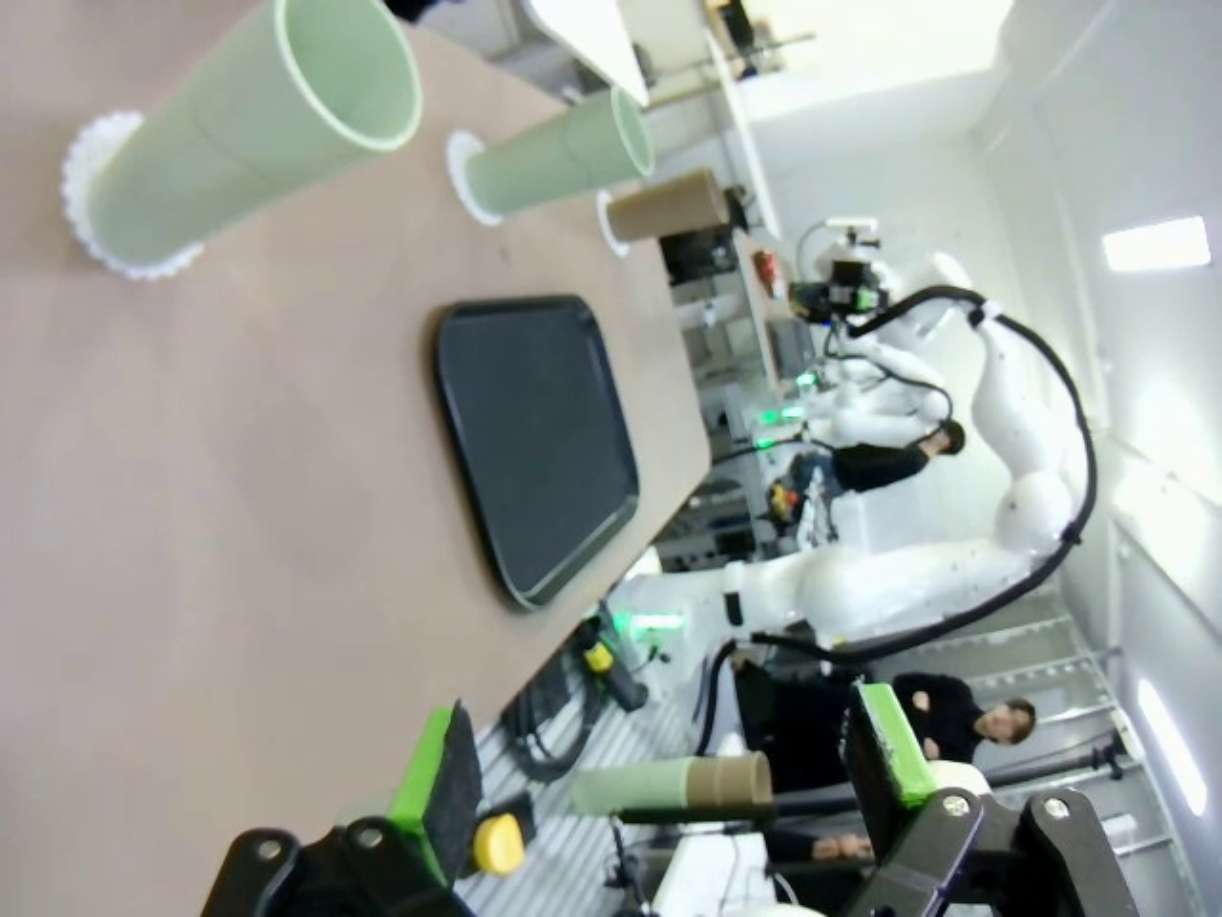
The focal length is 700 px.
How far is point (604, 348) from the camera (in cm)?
80.5
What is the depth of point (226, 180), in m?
0.235
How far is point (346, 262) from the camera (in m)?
0.437
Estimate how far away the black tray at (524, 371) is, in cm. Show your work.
Physical size ≈ 26.0 cm
Edge pixels: (503, 302), (578, 573)
Apparent size = √((578 − 503)² + (573 − 302)²) = 281 px
Distance = focal length × physical size / apparent size = 700 × 26.0 / 281 = 64.8 cm
